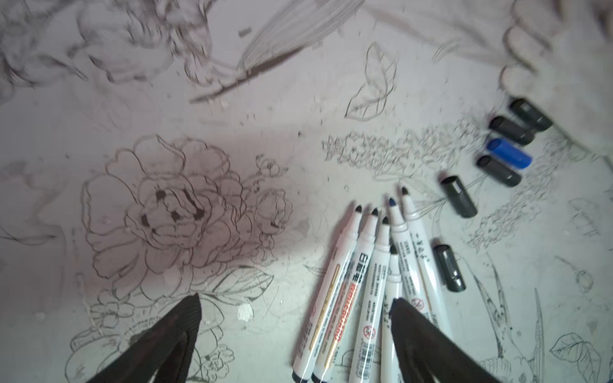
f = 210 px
I want the one farther from the camera, the surface at 116,202 or the surface at 353,77.

surface at 353,77

The surface at 202,131 or the surface at 492,135: which one is farther away from the camera?

surface at 492,135

how far is the surface at 353,77 from the surface at 279,259 in real life
Give it in mm. A rough figure will do. Leave out the unit.

153

Which is the more distant of the surface at 406,35 and the surface at 279,259?

surface at 406,35

Checking: how far is the surface at 492,135 from the surface at 116,202 in mm? A rough figure will do. Leave out the unit.

320

130 millimetres: is the surface at 379,114 farther than that from the camera? Reply YES or NO.

YES.

